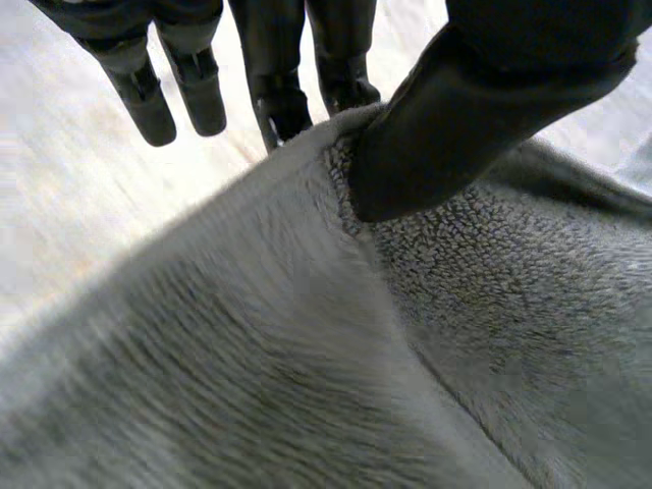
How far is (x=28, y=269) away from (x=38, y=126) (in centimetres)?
20.4

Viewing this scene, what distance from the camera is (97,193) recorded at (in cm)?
55.0

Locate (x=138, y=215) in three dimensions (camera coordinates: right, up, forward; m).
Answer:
(-0.263, 0.045, 0.553)

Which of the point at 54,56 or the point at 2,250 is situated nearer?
the point at 2,250

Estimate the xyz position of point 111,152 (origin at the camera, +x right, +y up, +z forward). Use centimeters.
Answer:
(-30.8, 13.7, 56.8)

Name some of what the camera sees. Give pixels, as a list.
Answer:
- towel (306,357)

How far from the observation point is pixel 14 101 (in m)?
0.55

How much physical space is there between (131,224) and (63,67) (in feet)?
0.86

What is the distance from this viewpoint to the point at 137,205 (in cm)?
55.7

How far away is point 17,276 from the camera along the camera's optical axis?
0.50 meters

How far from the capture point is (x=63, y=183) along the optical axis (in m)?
0.54

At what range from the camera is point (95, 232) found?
1.752 ft

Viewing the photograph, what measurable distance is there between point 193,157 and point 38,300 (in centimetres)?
27.6

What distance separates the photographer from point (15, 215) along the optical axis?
1.701 ft

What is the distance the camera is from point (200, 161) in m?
0.60

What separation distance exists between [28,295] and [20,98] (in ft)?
0.93
